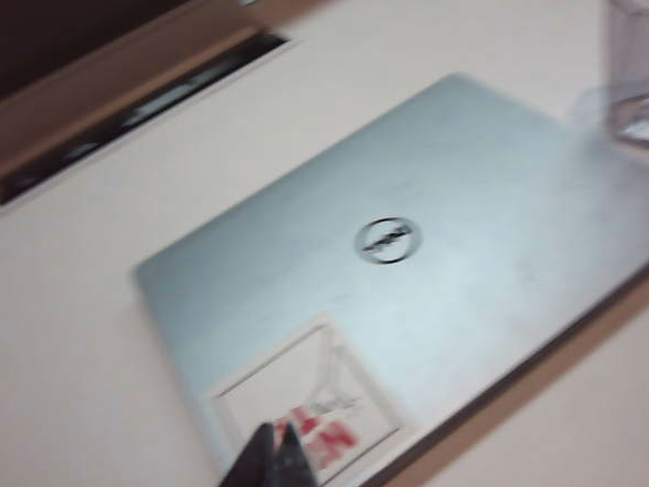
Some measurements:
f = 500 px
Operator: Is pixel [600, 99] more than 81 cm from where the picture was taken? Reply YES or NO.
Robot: NO
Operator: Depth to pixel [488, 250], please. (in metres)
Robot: about 0.310 m
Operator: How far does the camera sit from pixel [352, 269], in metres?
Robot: about 0.327 m
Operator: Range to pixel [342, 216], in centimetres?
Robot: about 35.9 cm
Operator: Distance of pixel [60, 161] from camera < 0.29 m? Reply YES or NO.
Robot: NO
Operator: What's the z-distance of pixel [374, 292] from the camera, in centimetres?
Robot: about 31.1 cm
